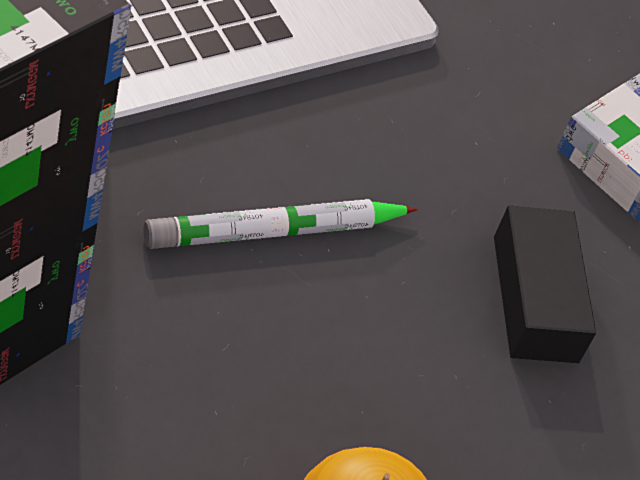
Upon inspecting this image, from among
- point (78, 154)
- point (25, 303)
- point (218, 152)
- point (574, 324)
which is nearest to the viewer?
point (78, 154)

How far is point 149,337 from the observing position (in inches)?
30.54

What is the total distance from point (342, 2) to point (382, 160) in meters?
0.104

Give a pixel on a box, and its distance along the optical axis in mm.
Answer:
[543,285], 806 mm

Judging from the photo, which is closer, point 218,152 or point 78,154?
point 78,154

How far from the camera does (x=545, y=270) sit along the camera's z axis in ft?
2.665

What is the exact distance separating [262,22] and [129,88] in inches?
3.54

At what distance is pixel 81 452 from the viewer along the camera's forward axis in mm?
731

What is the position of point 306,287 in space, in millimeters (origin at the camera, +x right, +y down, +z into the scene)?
(-7, 23, 812)

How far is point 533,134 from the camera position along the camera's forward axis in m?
0.906

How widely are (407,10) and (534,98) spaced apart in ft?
0.279

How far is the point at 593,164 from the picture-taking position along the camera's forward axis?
0.887 meters

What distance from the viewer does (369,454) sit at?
2.286 feet

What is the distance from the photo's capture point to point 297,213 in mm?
821

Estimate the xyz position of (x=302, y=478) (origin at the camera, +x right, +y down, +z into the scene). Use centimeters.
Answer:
(-0.8, 10.6, 74.6)

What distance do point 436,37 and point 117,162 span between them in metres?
0.201

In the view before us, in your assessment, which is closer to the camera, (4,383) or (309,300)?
(4,383)

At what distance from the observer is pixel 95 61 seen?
615mm
